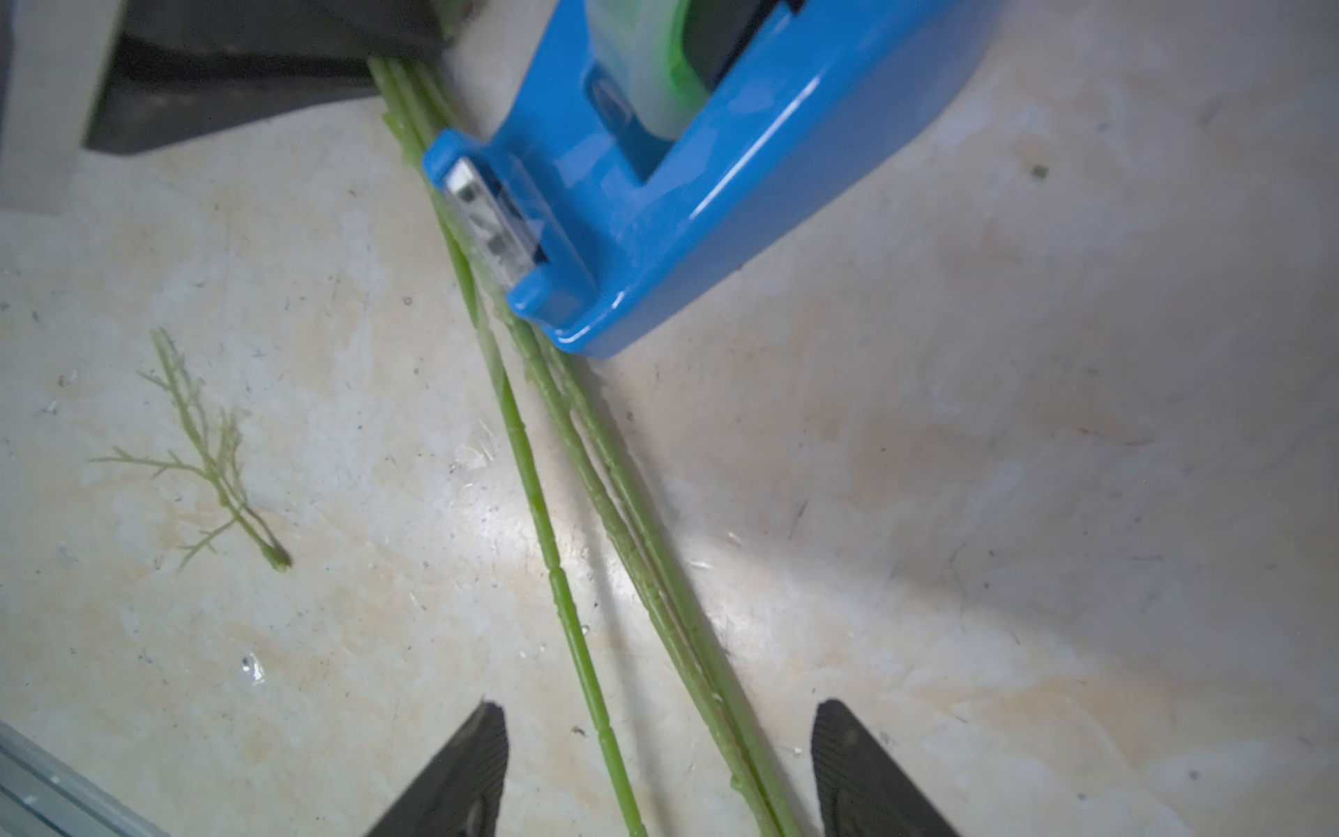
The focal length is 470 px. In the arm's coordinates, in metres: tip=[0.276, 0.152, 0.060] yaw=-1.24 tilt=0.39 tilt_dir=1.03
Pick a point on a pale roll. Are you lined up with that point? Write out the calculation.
Pale roll: at (637, 65)
Going straight down, the gripper lands at: (705, 585)
Offset right in the picture ≈ -0.006 m
Offset up in the picture ≈ 0.109 m
Picture right, in the arm's axes = (cos(yaw), sin(yaw)) = (cos(-1.24), sin(-1.24)) = (0.325, -0.946)
Picture up, in the arm's axes = (-sin(yaw), cos(yaw)) = (0.946, 0.325)
Move = offset right · picture right + offset up · picture up = -0.006 · (0.325, -0.946) + 0.109 · (0.946, 0.325) = (0.101, 0.041) m
Goal = tip + move = (0.276, 0.152) + (0.101, 0.041) = (0.377, 0.193) m
Length of the move = √(0.101² + 0.041²) = 0.109 m
Lined up (within 0.02 m)? 0.109 ≥ 0.02, so no
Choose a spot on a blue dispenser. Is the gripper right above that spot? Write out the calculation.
Blue dispenser: at (690, 218)
Going straight down, the gripper lands at: (705, 585)
Offset right in the picture ≈ 0.001 m
Offset up in the picture ≈ 0.089 m
Picture right, in the arm's axes = (cos(yaw), sin(yaw)) = (cos(-1.24), sin(-1.24)) = (0.325, -0.946)
Picture up, in the arm's axes = (-sin(yaw), cos(yaw)) = (0.946, 0.325)
Move = offset right · picture right + offset up · picture up = 0.001 · (0.325, -0.946) + 0.089 · (0.946, 0.325) = (0.085, 0.028) m
Goal = tip + move = (0.276, 0.152) + (0.085, 0.028) = (0.361, 0.180) m
Length of the move = √(0.085² + 0.028²) = 0.089 m
Lined up (within 0.02 m)? 0.089 ≥ 0.02, so no
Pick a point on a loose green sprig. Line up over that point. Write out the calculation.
Loose green sprig: at (211, 464)
Going straight down, the gripper lands at: (705, 585)
Offset right in the picture ≈ -0.199 m
Offset up in the picture ≈ 0.022 m
Picture right, in the arm's axes = (cos(yaw), sin(yaw)) = (cos(-1.24), sin(-1.24)) = (0.325, -0.946)
Picture up, in the arm's axes = (-sin(yaw), cos(yaw)) = (0.946, 0.325)
Move = offset right · picture right + offset up · picture up = -0.199 · (0.325, -0.946) + 0.022 · (0.946, 0.325) = (-0.044, 0.195) m
Goal = tip + move = (0.276, 0.152) + (-0.044, 0.195) = (0.232, 0.347) m
Length of the move = √((-0.044)² + 0.195²) = 0.200 m
Lined up to begin with (within 0.02 m)? 0.200 ≥ 0.02, so no
